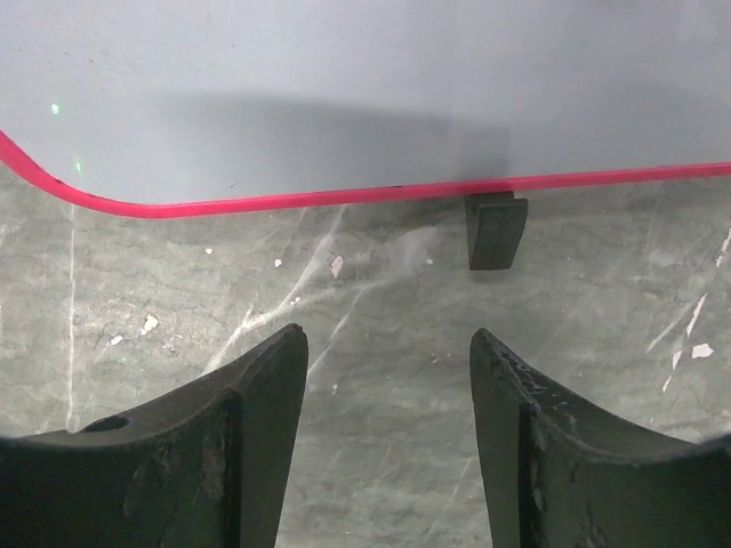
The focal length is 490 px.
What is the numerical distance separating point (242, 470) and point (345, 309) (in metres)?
0.087

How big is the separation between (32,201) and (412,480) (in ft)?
0.539

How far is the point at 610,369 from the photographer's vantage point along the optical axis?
18.1 centimetres

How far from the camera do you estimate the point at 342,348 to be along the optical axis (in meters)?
0.179

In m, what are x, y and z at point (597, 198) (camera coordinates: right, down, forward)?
(0.082, -0.027, 0.168)

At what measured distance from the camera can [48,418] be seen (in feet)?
0.601

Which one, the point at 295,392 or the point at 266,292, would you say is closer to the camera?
the point at 295,392

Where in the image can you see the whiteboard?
(382, 93)

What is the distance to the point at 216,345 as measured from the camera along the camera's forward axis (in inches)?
7.00

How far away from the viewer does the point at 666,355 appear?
181 millimetres

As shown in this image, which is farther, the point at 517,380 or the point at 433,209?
the point at 433,209

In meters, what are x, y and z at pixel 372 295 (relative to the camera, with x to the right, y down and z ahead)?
(0.003, 0.007, 0.175)

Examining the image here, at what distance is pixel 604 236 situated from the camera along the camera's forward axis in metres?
0.171

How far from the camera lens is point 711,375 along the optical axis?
183 mm

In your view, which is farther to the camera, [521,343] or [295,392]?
[521,343]

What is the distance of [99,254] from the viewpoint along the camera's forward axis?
0.171m

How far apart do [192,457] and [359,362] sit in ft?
0.359

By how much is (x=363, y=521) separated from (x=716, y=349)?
154 millimetres
